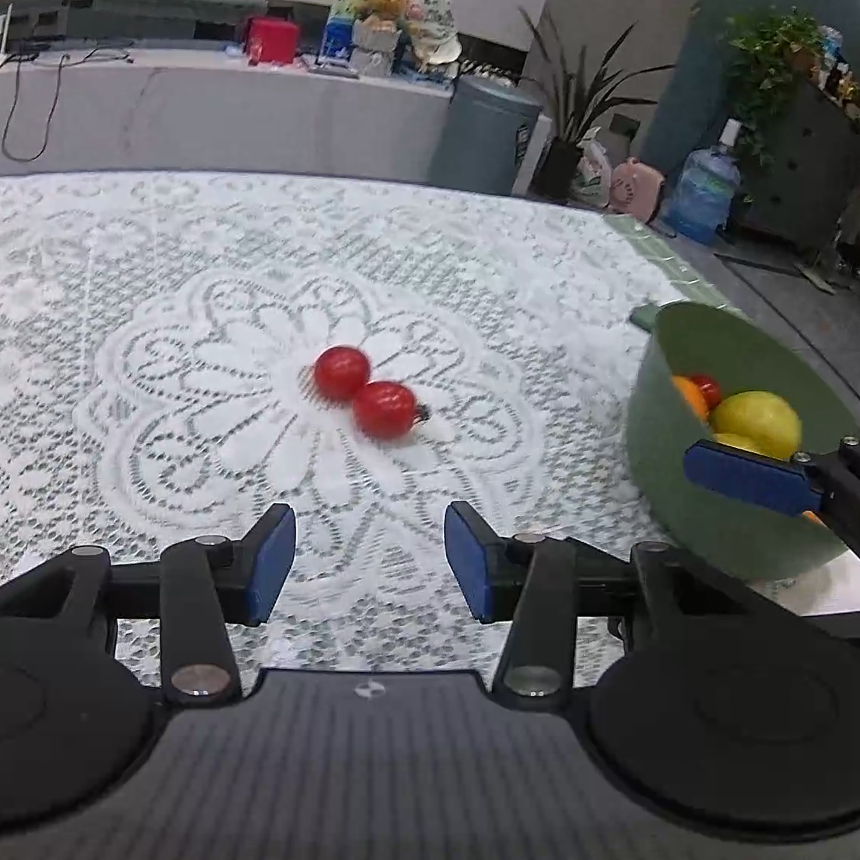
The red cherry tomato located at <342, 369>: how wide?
3.1 centimeters
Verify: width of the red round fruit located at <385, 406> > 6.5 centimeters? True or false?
false
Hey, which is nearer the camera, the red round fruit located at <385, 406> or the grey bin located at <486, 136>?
the red round fruit
